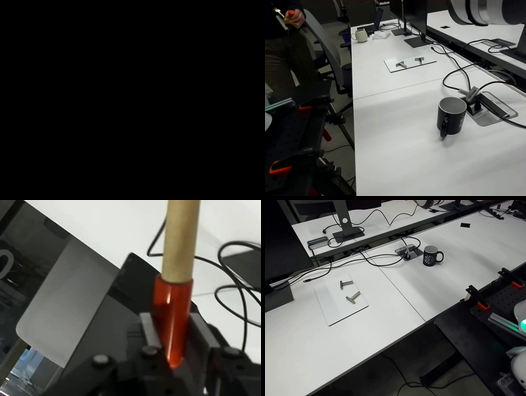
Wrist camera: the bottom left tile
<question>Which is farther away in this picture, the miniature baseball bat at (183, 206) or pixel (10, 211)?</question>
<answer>Pixel (10, 211) is deeper.</answer>
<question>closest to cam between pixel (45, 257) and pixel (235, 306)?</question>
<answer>Closer: pixel (235, 306)</answer>
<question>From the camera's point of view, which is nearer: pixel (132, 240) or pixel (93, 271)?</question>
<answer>Pixel (132, 240) is closer.</answer>
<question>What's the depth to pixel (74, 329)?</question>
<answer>1.40 meters or so.</answer>
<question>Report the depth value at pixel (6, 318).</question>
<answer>It's roughly 4.88 meters from the lens.</answer>
